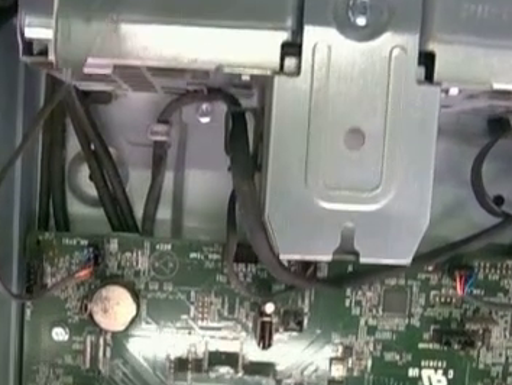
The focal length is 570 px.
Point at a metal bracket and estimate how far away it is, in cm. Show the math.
Position in the image: (352, 146)
Opposite edges: (270, 102), (437, 111)
Size in the image = sqrt((437 - 270)**2 + (111 - 102)**2) = 167 px
Actual size ~ 4.9 cm
Distance from the camera = focal length * actual size / size in the image = 570 * 4.9 / 167 = 16.7 cm
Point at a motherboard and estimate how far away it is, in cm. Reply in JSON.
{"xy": [397, 359], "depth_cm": 25.6}
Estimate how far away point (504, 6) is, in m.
0.163
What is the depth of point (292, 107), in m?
0.164
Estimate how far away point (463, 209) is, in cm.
26.4
